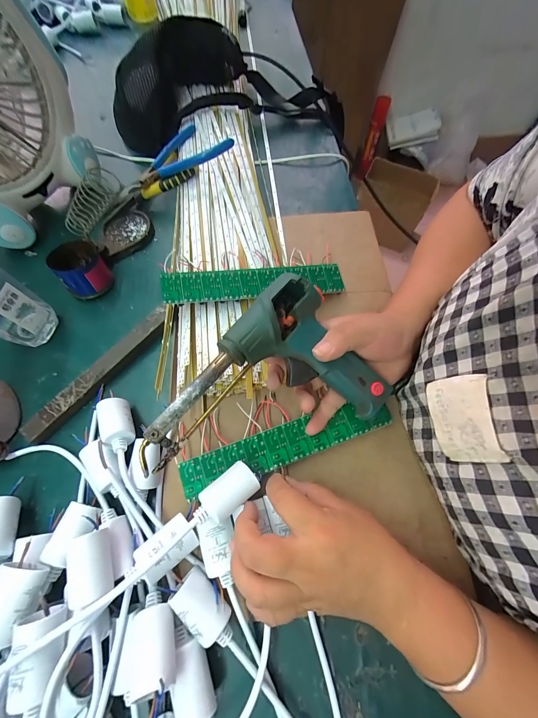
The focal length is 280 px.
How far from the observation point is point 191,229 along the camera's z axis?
35.0cm

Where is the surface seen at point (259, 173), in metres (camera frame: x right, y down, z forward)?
(-0.015, -0.279, 0.421)

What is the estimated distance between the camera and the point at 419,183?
1026 millimetres

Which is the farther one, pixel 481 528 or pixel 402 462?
pixel 402 462

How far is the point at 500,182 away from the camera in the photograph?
0.776ft

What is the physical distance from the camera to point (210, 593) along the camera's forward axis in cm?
21.5

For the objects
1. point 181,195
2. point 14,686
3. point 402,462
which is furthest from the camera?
point 181,195

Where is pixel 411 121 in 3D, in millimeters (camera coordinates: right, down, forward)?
(508, -846, 997)

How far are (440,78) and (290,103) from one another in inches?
32.46

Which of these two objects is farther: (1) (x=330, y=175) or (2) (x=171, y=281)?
(1) (x=330, y=175)

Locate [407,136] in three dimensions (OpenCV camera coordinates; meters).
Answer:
(0.506, -0.814, 1.021)

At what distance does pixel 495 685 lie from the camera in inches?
7.20

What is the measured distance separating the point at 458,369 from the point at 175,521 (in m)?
0.252

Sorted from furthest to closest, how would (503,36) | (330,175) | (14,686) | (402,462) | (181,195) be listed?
(503,36)
(330,175)
(181,195)
(402,462)
(14,686)

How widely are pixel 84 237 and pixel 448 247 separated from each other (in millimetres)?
407

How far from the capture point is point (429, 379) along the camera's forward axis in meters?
0.220

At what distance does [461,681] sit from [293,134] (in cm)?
61.4

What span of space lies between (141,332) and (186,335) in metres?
0.061

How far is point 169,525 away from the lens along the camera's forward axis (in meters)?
0.229

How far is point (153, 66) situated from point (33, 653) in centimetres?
63.7

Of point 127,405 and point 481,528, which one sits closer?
point 481,528

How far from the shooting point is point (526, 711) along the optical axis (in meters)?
0.173

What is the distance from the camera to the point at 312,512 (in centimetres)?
19.7
